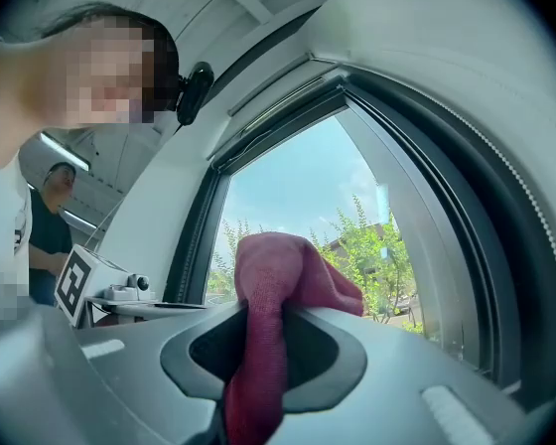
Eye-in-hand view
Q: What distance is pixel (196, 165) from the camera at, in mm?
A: Roughly 666 mm
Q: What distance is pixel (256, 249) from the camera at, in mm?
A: Roughly 112 mm
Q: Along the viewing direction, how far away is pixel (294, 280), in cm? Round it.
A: Roughly 10 cm
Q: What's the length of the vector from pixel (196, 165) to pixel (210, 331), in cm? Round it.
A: Roughly 79 cm
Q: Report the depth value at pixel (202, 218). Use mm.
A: Roughly 565 mm
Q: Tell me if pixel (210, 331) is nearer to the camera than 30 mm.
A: Nope
